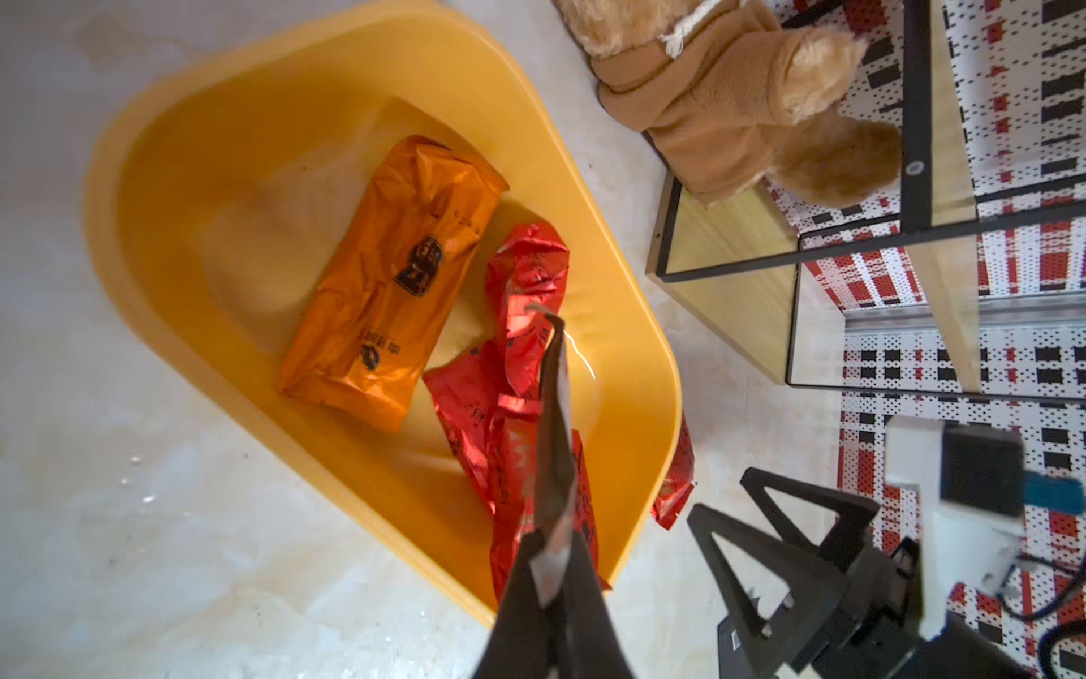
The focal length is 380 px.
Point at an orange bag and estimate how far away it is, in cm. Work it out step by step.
Pixel: (389, 276)
Endpoints: (334, 408), (450, 150)
Size in pixels = sqrt((450 - 334)^2 + (408 - 150)^2) = 283 px
Real size ≈ 12.4 cm
Depth = focal length * real size / size in pixels = 380 * 12.4 / 283 = 16.7 cm
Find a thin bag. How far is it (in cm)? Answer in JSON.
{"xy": [520, 453], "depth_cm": 18.0}
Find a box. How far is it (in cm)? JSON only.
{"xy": [235, 176], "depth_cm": 14.7}
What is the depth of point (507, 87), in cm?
17.8
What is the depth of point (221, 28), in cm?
15.6
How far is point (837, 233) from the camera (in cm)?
54.1
